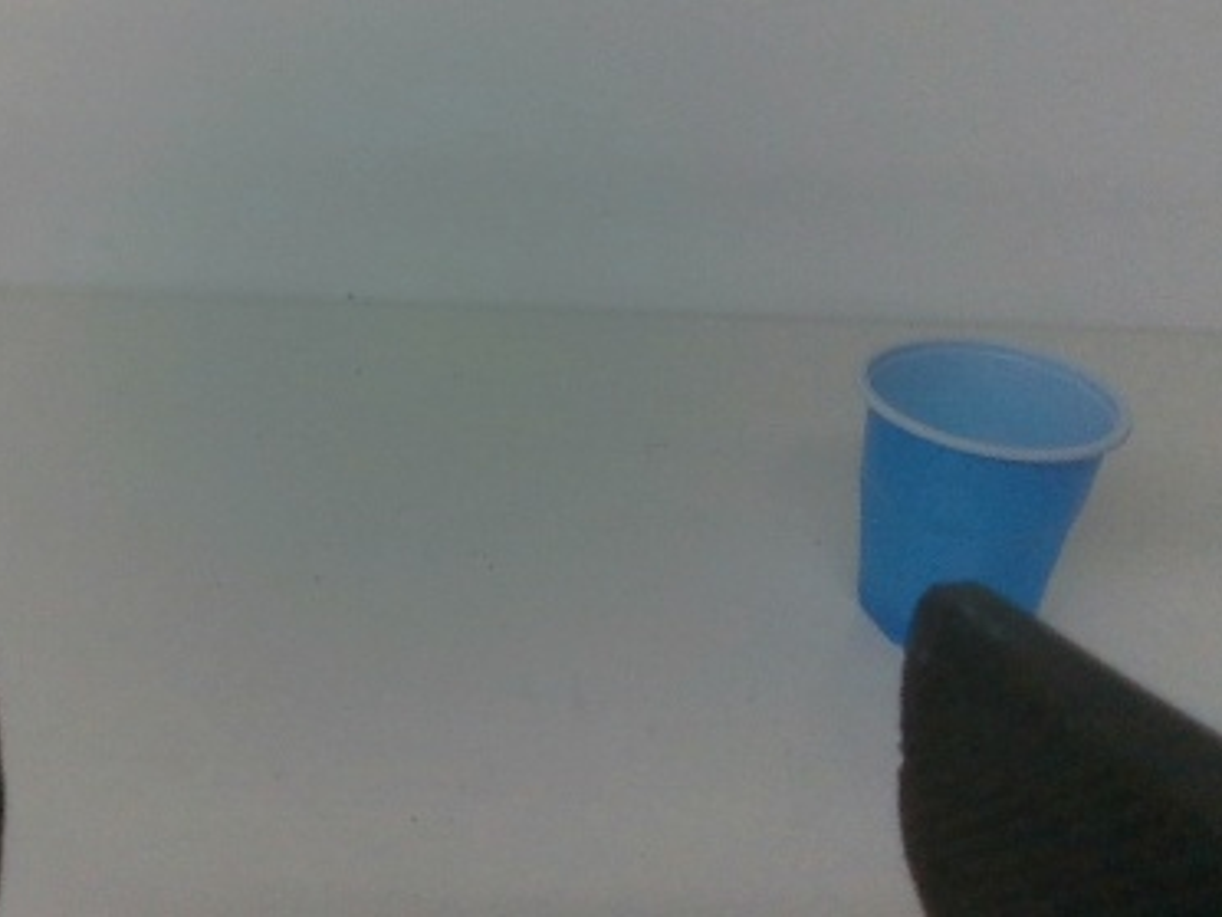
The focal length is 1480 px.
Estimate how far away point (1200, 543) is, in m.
0.492
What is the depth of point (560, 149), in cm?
62.2
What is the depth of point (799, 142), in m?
0.621
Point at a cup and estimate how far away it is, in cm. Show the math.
Pixel: (983, 488)
Endpoints: (859, 493), (1088, 493)
Apparent size = 1088 - 859 = 229 px
Actual size ≈ 6.1 cm
Distance from the camera = focal length * actual size / apparent size = 1480 * 6.1 / 229 = 39.4 cm
